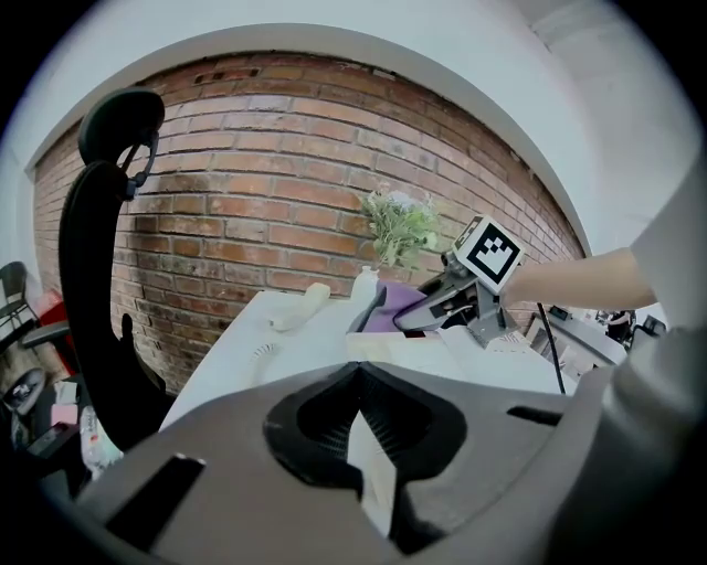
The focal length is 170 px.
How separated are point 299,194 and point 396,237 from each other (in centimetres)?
25.9

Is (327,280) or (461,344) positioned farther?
(327,280)

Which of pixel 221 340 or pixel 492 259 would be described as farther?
pixel 221 340

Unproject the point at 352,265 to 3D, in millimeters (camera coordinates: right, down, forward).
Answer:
(-6, -45, 464)

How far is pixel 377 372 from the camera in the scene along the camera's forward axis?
0.095 metres

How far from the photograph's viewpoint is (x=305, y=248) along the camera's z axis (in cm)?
42.4

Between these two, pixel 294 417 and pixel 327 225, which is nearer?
pixel 294 417

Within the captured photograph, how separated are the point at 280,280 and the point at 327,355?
0.272 metres

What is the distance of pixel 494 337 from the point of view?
0.632 ft

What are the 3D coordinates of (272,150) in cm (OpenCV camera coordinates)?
(-20.6, -32.7, 32.8)

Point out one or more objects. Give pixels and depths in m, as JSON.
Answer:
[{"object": "phone", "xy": [442, 350], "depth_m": 0.220}]

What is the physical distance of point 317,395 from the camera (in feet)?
0.204

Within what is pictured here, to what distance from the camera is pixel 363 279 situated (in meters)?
0.355

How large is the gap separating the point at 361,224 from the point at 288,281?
25.3 cm

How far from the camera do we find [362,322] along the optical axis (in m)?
0.254

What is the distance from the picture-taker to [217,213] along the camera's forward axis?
1.135 ft

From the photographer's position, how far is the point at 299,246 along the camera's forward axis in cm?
41.9

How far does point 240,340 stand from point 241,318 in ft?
0.233
